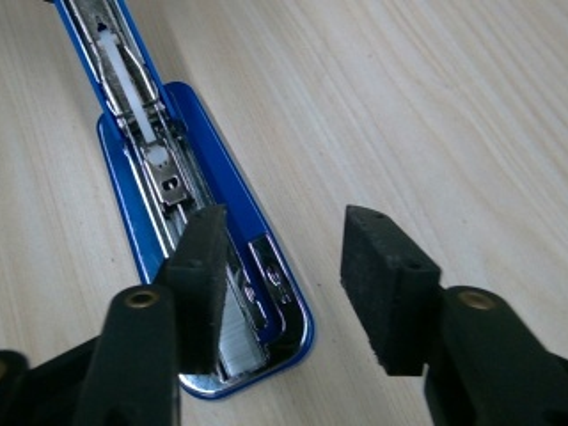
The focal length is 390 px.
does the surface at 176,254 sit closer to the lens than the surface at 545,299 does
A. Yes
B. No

A.

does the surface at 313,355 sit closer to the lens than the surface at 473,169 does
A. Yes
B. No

A.

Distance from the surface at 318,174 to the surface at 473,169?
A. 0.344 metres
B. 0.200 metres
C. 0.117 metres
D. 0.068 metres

D.

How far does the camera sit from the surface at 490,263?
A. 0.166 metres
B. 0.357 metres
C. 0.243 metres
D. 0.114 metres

A.

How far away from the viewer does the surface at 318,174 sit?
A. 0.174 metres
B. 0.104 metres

A.

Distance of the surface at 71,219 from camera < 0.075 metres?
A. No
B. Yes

A.

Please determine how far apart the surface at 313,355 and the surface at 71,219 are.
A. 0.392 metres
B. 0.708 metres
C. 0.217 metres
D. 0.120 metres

D.

